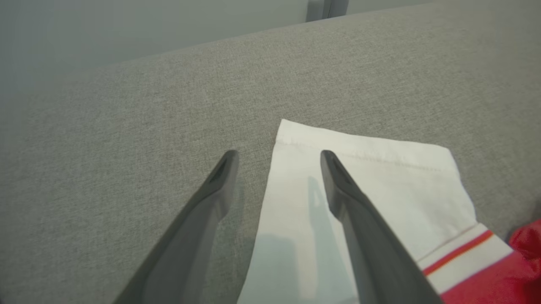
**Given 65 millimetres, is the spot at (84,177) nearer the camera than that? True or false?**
False

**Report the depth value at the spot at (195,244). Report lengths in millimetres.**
About 65 millimetres

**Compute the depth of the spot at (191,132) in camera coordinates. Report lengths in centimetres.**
About 15.9 centimetres

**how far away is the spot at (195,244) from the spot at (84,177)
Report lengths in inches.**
About 5.4 inches

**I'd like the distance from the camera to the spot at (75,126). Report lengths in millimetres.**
About 168 millimetres

